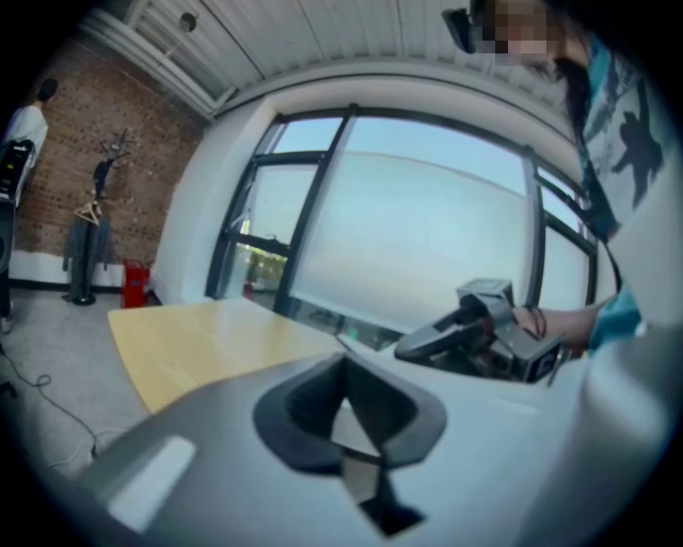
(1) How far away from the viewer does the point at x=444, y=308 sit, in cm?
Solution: Approx. 99.5 cm.
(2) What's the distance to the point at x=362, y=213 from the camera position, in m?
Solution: Approx. 1.187 m.
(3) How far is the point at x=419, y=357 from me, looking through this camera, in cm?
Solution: Approx. 15.7 cm.
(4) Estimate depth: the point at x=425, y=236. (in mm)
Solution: Approx. 1060 mm.
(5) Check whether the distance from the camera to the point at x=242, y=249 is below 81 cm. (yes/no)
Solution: No.
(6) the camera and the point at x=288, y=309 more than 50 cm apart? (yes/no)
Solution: Yes.
